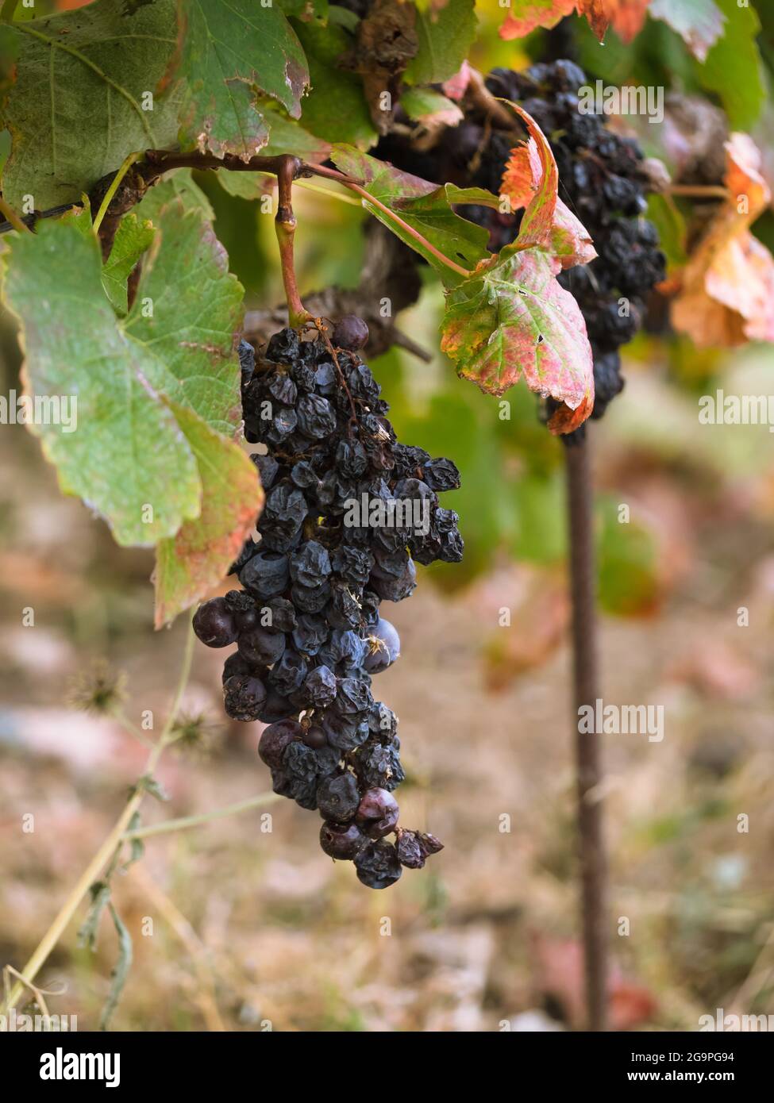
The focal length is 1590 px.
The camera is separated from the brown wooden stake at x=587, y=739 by 0.827 meters.
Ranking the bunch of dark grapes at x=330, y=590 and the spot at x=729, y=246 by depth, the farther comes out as the spot at x=729, y=246.
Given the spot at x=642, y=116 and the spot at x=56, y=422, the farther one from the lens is the spot at x=642, y=116.
